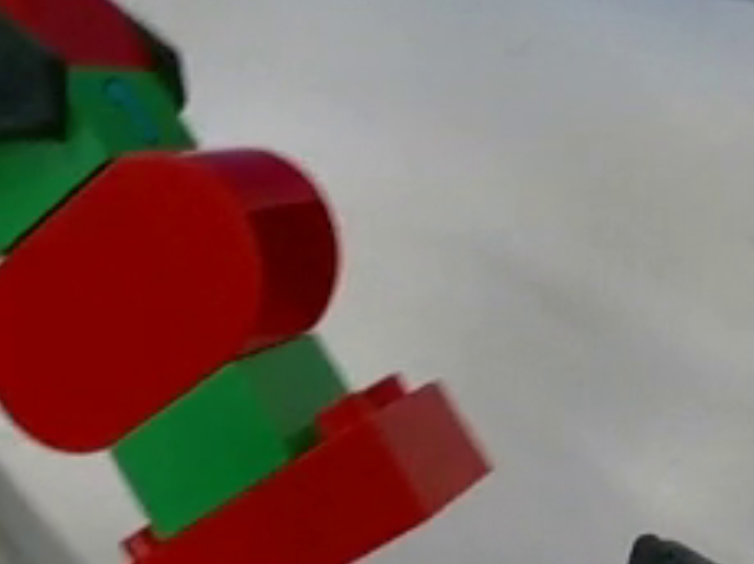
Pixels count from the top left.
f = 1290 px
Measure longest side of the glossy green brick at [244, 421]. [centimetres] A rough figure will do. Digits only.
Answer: 4
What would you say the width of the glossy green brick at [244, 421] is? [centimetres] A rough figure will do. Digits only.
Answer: 2
